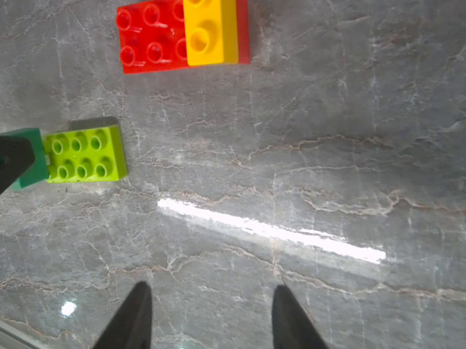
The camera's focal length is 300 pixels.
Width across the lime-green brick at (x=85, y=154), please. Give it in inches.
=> Side to side, the width of the lime-green brick at (x=85, y=154) is about 1.2 in.
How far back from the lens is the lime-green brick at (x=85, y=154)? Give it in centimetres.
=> The lime-green brick at (x=85, y=154) appears at a camera distance of 18.8 cm.
